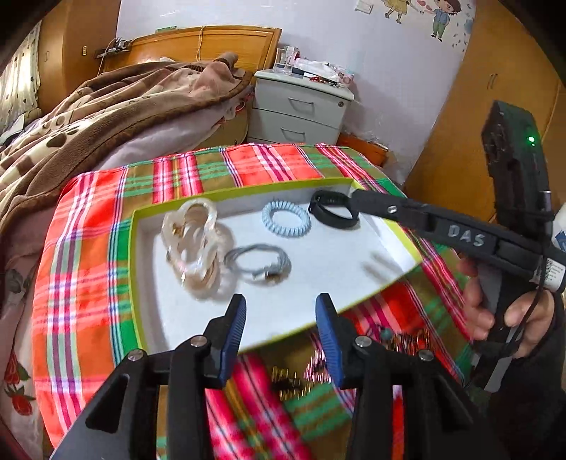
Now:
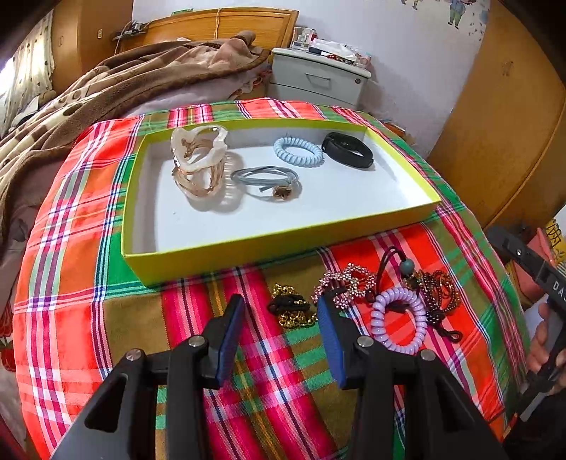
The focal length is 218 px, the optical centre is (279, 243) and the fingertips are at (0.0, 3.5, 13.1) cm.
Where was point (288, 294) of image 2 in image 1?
[285, 375]
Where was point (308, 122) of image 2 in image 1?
[295, 183]
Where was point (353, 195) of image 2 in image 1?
[339, 266]
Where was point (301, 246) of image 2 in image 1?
[293, 332]
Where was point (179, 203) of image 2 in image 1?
[179, 291]
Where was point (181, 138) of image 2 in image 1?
[172, 224]
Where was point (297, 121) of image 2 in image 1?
[284, 184]
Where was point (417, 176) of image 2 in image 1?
[401, 234]
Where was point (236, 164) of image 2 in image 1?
[226, 241]
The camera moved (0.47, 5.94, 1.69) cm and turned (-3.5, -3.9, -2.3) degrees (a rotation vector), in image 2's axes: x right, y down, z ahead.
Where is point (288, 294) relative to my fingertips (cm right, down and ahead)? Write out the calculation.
In image 1: (285, 375)
Lens distortion: too large to triangulate
Depth by eye ≈ 12.5 cm
Right of the camera = (x − centre x) × depth ÷ focal length = (288 − 279) × 12.5 ÷ 218 = 0.5 cm
Down from the camera = (y − centre y) × depth ÷ focal length = (294 − 243) × 12.5 ÷ 218 = 2.9 cm
Offset = (right, down, depth) − fingertips = (0.5, 2.9, 12.5) − (0.0, 3.5, 13.1) = (0.5, -0.6, -0.6) cm
Would the fingertips close on that exact spot? yes
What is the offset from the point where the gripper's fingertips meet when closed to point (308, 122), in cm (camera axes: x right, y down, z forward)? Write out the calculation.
In image 1: (295, 183)
Lens distortion: too large to triangulate
Depth by eye ≈ 23.0 cm
Right of the camera ≈ 3.4 cm
Down from the camera ≈ -14.4 cm
Offset = (right, down, depth) − fingertips = (3.4, -14.4, 23.0) − (0.0, 3.5, 13.1) = (3.4, -17.9, 9.9) cm
Would the fingertips close on that exact spot? no
